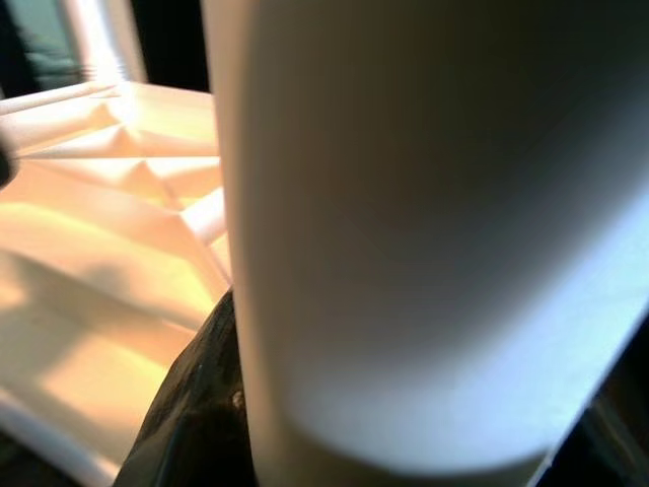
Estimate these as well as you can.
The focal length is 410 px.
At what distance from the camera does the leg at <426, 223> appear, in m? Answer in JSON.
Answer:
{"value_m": 0.043}
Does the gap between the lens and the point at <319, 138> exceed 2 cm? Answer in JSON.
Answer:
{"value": true}
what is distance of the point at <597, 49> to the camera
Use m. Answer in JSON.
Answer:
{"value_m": 0.037}
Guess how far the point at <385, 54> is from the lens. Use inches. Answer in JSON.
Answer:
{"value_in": 1.5}
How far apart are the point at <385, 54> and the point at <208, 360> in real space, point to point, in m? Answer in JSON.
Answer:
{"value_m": 0.051}
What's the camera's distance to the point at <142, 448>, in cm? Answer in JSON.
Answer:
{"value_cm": 5.7}
